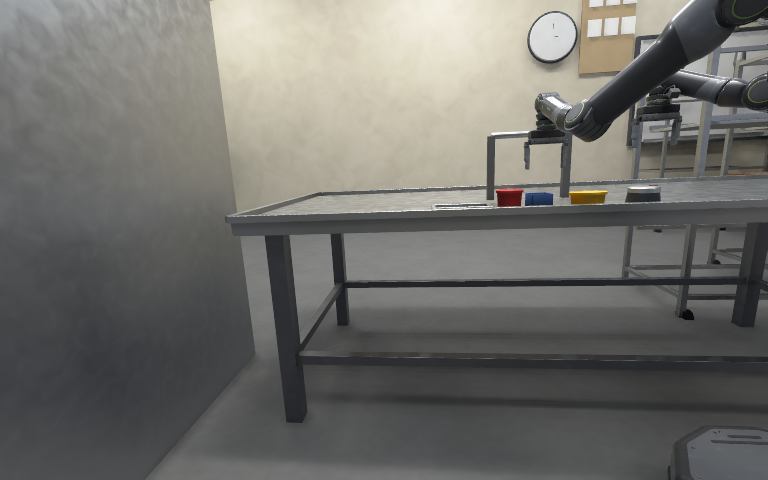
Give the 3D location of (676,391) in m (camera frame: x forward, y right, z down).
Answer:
(1.575, 1.291, 0.669)

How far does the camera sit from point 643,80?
81.8cm

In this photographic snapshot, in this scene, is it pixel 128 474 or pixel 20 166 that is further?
pixel 128 474

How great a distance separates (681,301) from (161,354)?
2855 millimetres

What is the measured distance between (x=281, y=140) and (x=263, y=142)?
0.311m

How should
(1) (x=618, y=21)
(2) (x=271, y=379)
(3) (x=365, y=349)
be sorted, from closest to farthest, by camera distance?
(2) (x=271, y=379) < (3) (x=365, y=349) < (1) (x=618, y=21)

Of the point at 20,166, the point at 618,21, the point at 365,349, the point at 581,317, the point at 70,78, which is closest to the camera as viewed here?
the point at 20,166

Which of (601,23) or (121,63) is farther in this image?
(601,23)

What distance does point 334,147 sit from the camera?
5.783 m

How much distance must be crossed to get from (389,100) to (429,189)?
377.4 centimetres

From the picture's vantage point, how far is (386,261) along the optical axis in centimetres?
394.2

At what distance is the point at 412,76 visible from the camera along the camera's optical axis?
543.6 centimetres

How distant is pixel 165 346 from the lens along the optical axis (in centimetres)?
135.9

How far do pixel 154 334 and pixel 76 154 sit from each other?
2.151 feet

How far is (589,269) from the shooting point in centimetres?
332.6

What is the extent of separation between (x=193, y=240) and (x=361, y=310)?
137.3cm

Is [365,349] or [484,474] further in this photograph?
[365,349]

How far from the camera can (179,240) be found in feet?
4.760

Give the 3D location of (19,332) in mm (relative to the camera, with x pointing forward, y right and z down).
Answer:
(874, -892, 226)

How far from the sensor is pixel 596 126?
0.932m

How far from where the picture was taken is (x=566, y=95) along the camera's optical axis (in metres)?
5.264

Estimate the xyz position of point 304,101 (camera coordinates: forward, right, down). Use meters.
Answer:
(5.684, -1.266, -2.205)

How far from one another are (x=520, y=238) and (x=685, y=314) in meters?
2.573
